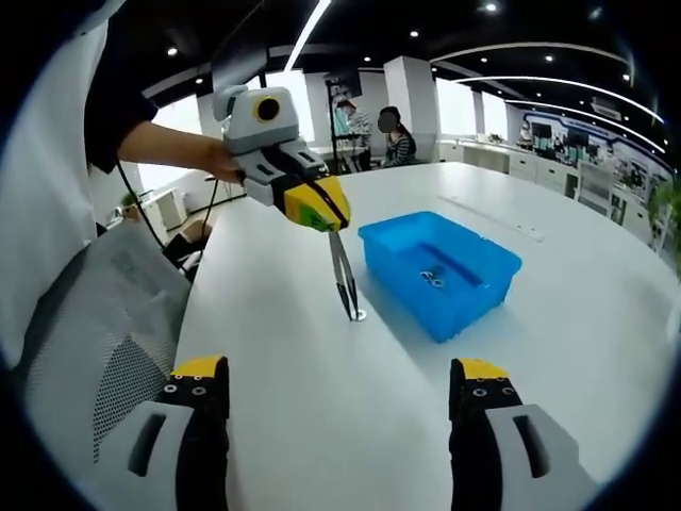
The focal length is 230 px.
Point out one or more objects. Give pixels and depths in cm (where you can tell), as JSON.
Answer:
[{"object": "container", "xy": [468, 294], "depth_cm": 15.0}, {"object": "tweezers", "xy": [344, 270]}, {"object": "small washer", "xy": [360, 314], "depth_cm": 22.5}, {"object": "mesh chair", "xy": [96, 318]}]

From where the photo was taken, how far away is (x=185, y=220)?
3597 millimetres

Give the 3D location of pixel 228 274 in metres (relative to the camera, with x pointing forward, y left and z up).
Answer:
(0.323, 0.179, -0.022)

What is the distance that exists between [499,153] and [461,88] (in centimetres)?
340.8

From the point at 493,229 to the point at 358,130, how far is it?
197.3 centimetres

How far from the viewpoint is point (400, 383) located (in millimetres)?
153

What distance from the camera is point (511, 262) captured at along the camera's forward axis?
0.19 metres

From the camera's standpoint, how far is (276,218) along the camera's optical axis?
1.682 ft

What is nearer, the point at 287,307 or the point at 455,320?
the point at 455,320

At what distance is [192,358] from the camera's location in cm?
18.5

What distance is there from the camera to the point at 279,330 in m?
0.22

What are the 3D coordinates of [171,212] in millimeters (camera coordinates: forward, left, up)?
(3217, 3119, 875)

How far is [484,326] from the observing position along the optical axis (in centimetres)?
18.2

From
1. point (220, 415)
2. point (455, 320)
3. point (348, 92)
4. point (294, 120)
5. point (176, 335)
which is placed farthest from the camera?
point (348, 92)

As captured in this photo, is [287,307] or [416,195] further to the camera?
[416,195]

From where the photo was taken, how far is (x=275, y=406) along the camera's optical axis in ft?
0.47

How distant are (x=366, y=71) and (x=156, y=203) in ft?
15.99

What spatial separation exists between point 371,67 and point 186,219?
4997mm
